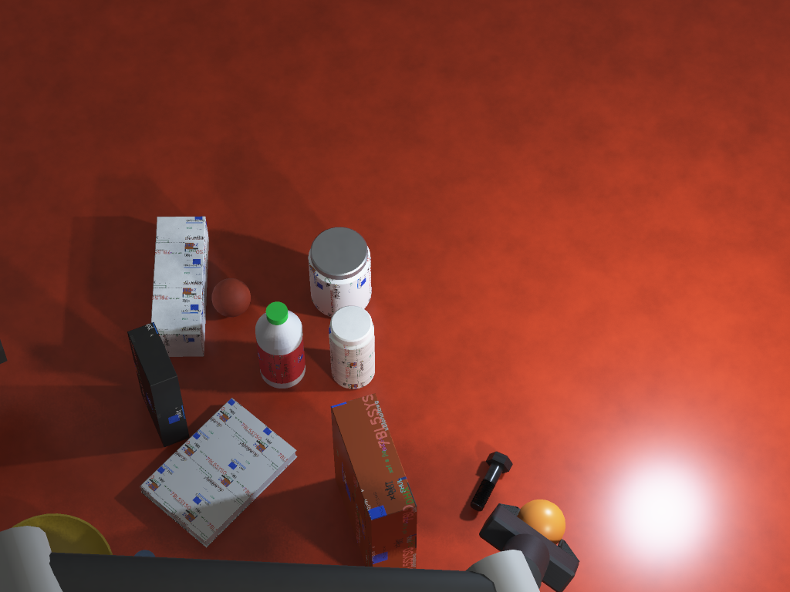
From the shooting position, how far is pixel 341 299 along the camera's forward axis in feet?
9.859

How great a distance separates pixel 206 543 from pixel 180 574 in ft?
1.740

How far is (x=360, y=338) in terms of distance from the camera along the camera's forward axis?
9.448ft

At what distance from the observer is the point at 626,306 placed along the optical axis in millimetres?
3068

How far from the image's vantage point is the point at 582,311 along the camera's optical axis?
10.051 ft

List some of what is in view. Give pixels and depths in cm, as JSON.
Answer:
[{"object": "ball", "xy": [544, 519], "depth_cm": 272.1}, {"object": "box", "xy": [373, 485], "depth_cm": 267.7}]

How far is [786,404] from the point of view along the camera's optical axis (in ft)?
9.798

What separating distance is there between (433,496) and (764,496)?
0.462 meters

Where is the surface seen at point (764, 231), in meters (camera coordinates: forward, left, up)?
(3.132, -0.553, 0.096)

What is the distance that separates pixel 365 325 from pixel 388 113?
0.480 m

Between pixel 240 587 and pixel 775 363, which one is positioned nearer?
pixel 240 587

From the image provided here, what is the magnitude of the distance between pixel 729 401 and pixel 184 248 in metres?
0.814

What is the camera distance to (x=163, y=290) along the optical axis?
9.860 ft

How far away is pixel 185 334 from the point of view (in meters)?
2.970

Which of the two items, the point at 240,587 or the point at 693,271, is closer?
the point at 240,587

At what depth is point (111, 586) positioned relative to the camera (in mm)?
2313

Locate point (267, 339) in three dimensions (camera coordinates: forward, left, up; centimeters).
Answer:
(289.8, 17.7, -6.0)

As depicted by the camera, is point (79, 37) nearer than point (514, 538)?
No
